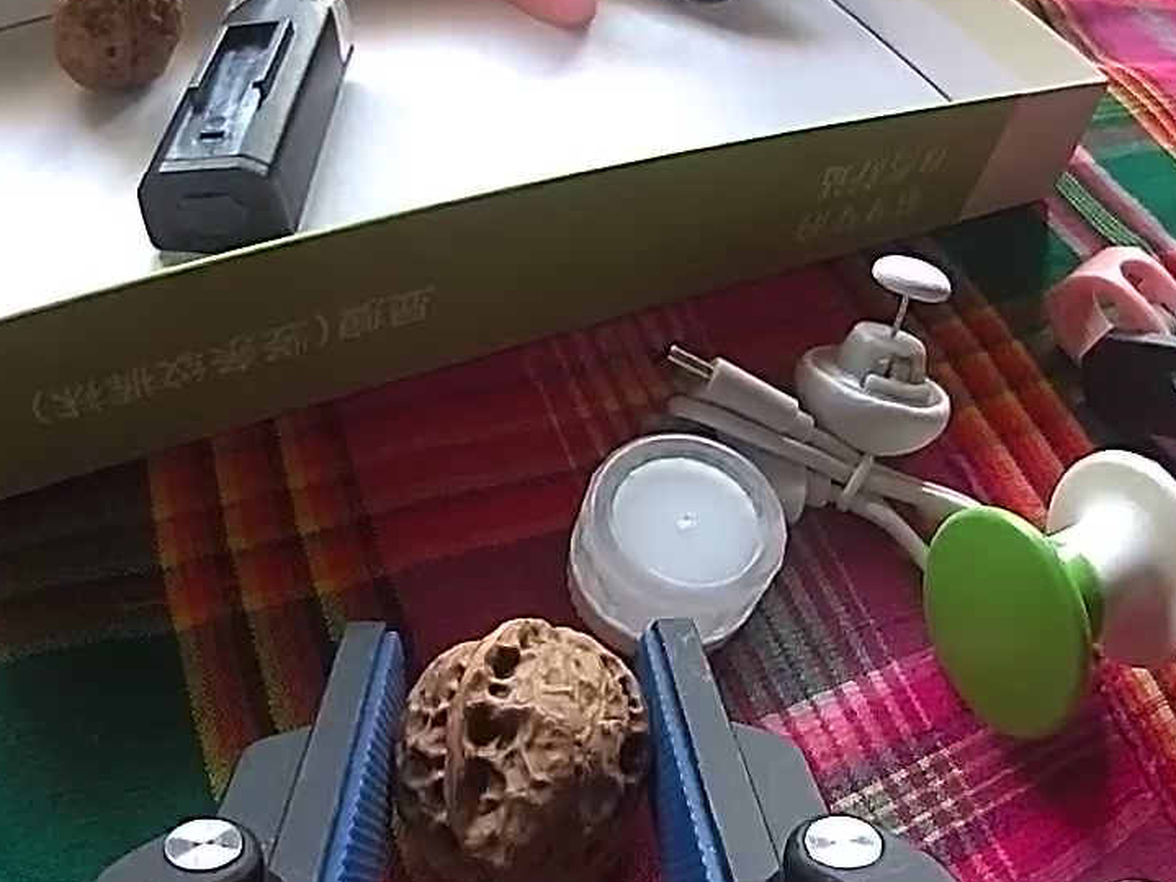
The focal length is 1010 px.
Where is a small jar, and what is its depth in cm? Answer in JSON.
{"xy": [676, 534], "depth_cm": 12.8}
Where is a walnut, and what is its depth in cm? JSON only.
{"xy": [517, 755], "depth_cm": 9.7}
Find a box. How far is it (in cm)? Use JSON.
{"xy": [486, 262], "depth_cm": 14.7}
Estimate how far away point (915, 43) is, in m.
0.239
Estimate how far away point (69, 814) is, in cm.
11.2
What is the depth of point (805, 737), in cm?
12.8
